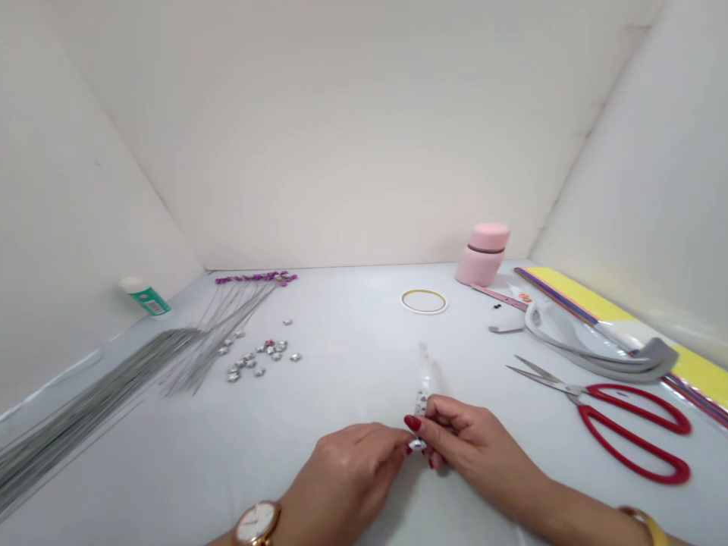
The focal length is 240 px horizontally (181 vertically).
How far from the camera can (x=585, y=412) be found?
0.260 meters

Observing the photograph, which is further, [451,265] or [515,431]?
[451,265]

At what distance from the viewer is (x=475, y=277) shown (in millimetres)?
481

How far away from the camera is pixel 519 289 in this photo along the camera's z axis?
1.576 feet

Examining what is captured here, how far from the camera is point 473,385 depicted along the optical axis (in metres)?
0.296

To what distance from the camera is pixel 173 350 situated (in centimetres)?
34.8

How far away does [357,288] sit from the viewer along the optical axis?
1.622 feet

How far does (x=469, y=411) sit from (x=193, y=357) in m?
0.357

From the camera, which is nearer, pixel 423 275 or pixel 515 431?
pixel 515 431

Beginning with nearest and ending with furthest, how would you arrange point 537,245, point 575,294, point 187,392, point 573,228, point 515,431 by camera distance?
point 515,431 < point 187,392 < point 573,228 < point 537,245 < point 575,294

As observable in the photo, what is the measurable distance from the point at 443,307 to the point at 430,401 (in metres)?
0.246

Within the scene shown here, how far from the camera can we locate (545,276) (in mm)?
997

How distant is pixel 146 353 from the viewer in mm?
343

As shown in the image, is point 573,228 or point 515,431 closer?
point 515,431

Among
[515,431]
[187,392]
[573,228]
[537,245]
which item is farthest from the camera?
[537,245]

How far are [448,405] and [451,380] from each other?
10.4 centimetres

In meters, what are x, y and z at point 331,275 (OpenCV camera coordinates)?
(-0.075, 0.009, 0.545)

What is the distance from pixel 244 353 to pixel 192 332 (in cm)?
11.0

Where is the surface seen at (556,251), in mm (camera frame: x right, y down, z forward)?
(448, -67, 538)

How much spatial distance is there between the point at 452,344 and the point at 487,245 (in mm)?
246

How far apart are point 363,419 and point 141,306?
401 millimetres

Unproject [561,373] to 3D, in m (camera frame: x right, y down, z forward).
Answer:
(0.261, 0.177, 0.306)

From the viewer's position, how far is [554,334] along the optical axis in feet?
1.201
